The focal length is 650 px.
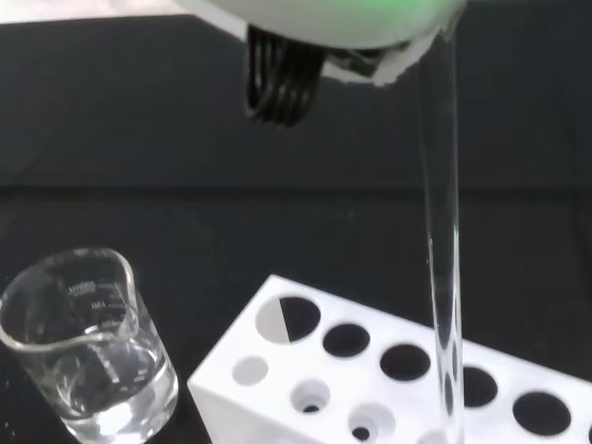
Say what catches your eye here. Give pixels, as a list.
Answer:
- upright glass rod [441, 279]

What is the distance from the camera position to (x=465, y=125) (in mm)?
556

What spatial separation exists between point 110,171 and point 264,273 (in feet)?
0.65

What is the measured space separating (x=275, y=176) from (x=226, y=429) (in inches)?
10.48

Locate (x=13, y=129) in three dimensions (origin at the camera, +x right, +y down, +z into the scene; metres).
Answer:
(-0.275, -0.090, 0.648)

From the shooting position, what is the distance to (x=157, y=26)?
78.6 cm

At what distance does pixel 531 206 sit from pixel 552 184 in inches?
1.22

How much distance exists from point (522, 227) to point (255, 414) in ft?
0.86

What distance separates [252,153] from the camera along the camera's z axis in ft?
1.86

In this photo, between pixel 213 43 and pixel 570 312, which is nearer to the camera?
pixel 570 312

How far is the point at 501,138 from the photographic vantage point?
1.755 ft

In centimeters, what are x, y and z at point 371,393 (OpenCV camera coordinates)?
(3.1, 7.1, 27.2)

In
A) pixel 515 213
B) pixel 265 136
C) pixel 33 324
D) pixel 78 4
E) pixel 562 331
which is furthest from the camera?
pixel 78 4

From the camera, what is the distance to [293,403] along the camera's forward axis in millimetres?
275

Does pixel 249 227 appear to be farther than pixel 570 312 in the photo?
Yes

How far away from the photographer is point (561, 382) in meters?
0.27

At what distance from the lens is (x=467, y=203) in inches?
18.99

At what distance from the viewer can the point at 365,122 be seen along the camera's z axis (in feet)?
1.90
